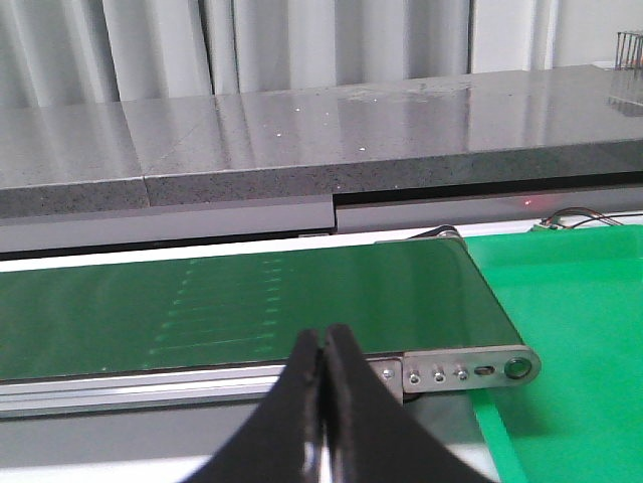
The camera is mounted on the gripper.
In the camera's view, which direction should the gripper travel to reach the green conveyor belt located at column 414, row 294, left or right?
right
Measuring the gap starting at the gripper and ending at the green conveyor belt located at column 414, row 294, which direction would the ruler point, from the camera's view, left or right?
right
